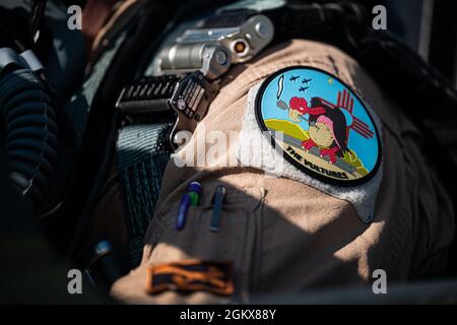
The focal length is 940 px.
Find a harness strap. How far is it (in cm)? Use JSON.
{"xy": [141, 177], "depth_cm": 81.1}
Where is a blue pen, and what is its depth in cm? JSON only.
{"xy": [217, 207], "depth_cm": 73.6}
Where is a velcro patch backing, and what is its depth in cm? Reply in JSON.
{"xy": [191, 277], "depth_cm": 69.1}
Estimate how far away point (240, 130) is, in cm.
77.7
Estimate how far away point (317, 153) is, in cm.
77.1
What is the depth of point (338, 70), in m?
0.870
